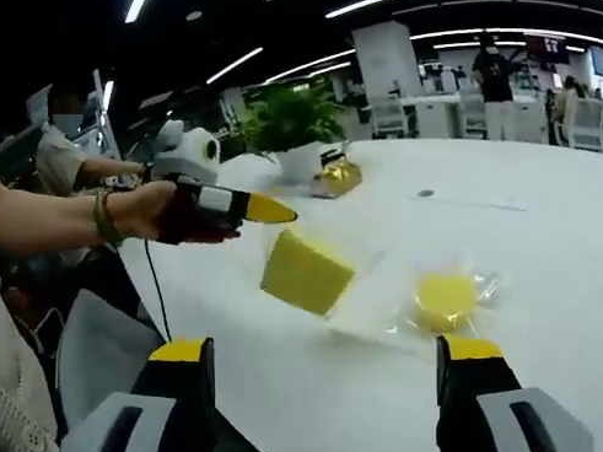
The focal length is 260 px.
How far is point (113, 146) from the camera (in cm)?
164.8
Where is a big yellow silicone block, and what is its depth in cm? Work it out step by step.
Pixel: (305, 274)
Opposite edges: (270, 256), (342, 292)
Apparent span = √((342 − 270)² + (292 − 256)²) = 80 px
Real span ≈ 8.1 cm
Distance = focal length × real span / apparent span = 260 × 8.1 / 80 = 26.3 cm
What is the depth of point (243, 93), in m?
5.037
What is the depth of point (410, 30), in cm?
408.8
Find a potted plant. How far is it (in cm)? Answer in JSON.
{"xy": [291, 120], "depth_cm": 76.3}
